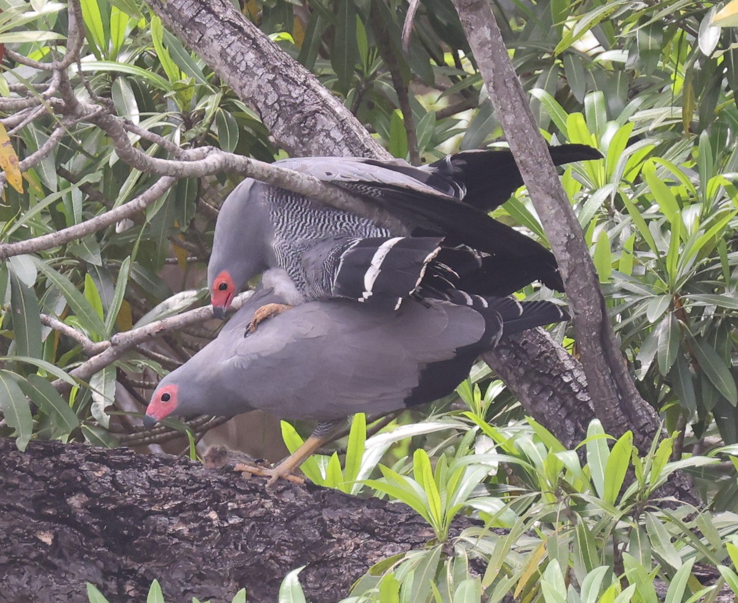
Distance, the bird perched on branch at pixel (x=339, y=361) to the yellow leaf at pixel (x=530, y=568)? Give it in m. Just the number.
0.32
